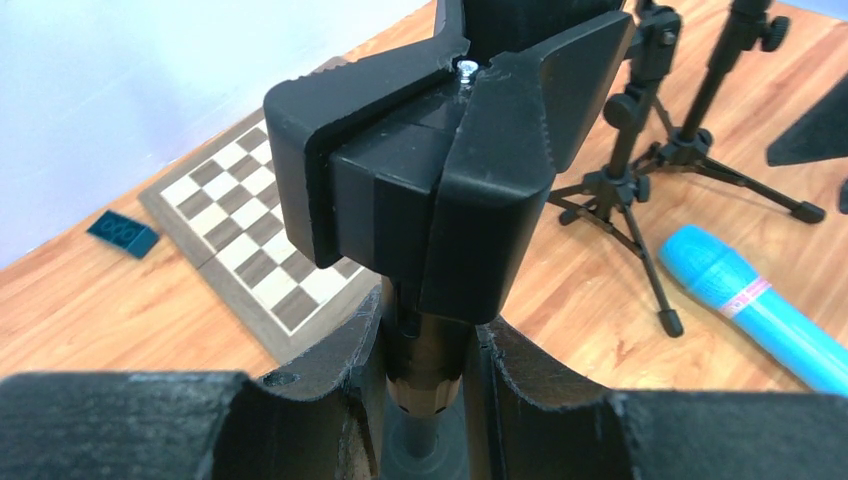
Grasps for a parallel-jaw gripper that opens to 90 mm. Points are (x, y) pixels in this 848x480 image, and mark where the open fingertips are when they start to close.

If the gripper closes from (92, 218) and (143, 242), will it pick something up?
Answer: No

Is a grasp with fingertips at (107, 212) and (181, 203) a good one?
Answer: No

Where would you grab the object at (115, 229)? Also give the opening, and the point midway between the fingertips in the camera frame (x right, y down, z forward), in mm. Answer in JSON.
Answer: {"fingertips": [[110, 259], [146, 218]], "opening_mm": 54, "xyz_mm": [-320, -6, 452]}

